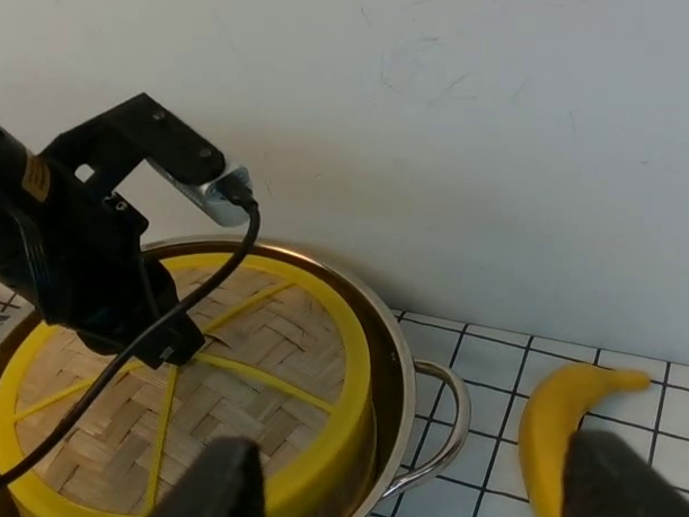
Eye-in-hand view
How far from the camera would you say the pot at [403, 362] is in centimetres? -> 63.1
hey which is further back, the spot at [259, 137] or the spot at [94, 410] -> spot at [259, 137]
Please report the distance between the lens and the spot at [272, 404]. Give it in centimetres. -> 57.8
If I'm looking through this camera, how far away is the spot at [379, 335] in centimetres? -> 65.3
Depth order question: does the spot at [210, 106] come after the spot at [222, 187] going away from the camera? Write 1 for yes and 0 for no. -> 1
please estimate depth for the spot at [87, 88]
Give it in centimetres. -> 71.1
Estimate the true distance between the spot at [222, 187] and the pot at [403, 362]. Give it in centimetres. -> 17.9
